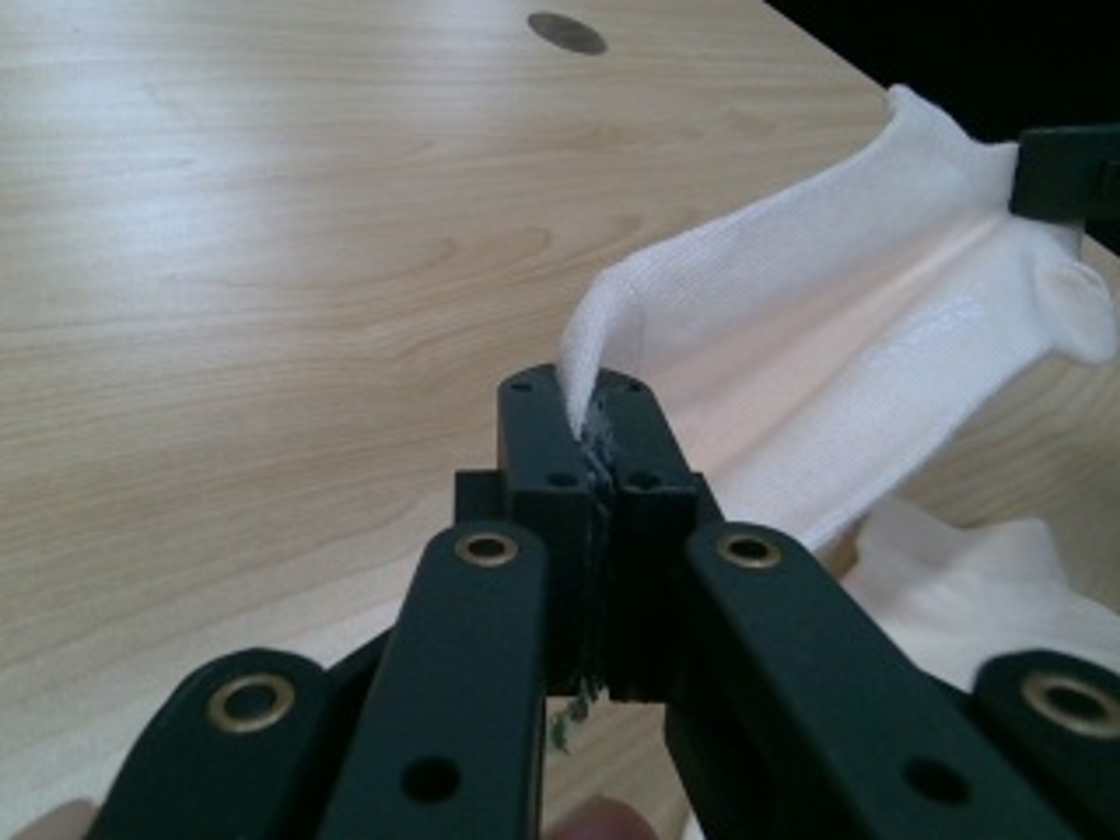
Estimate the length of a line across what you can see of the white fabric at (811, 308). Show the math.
Actual span ~ 5.8 cm
Opposite edges: (745, 206), (914, 468)
Apparent span = sqrt((914 - 745)**2 + (468 - 206)**2) = 312 px
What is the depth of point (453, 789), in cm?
5.0
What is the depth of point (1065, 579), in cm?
25.0
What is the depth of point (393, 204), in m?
0.279
